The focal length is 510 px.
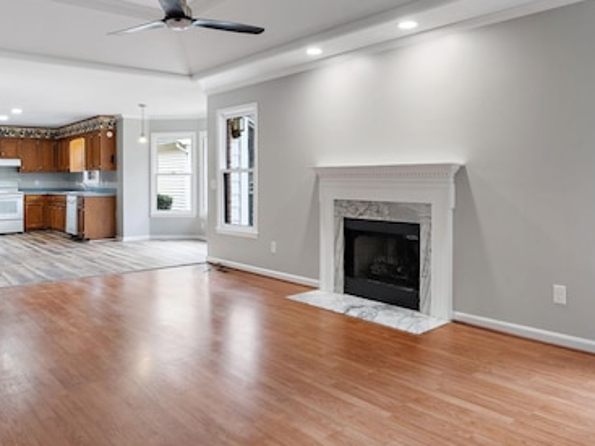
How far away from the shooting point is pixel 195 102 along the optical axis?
848 cm

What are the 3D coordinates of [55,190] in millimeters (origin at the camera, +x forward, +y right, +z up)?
(12386, -5831, 802)

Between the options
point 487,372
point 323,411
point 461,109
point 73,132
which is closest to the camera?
point 323,411

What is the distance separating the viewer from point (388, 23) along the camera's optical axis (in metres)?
4.14

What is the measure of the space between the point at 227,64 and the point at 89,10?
1.70 m

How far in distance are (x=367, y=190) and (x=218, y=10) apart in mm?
2170

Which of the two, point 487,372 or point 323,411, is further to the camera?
point 487,372

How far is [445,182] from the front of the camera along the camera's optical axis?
424 centimetres

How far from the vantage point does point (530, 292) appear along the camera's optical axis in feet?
12.5

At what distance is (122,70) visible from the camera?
19.5 feet

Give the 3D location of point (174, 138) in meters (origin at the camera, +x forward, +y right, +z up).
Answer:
(10.17, -2.46, 1.70)

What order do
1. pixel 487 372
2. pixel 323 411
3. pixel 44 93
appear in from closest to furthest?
pixel 323 411, pixel 487 372, pixel 44 93

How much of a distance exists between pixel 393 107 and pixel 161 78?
10.6 feet

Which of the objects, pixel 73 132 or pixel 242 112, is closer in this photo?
pixel 242 112

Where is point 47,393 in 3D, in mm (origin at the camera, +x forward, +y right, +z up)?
(2968, -1418, -961)

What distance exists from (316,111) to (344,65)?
60cm

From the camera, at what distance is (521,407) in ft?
8.97

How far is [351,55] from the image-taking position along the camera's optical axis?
5082 millimetres

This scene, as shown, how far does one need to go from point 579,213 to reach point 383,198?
67.9 inches

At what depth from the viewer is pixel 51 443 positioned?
241cm

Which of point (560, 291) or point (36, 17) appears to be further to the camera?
point (36, 17)

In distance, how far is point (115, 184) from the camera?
10.4m

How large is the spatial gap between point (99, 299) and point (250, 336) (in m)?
2.07
